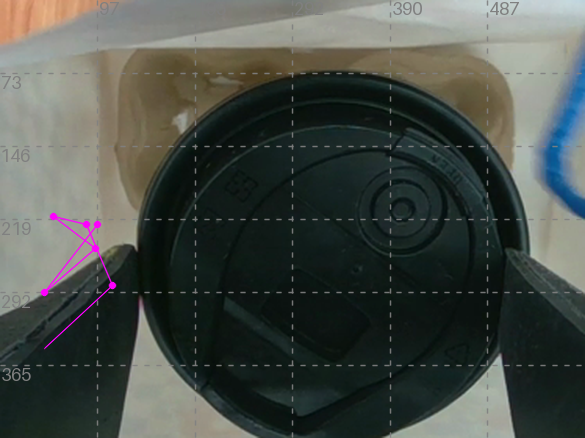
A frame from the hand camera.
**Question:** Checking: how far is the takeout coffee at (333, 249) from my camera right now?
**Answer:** 14cm.

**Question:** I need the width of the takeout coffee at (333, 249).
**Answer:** 8cm.

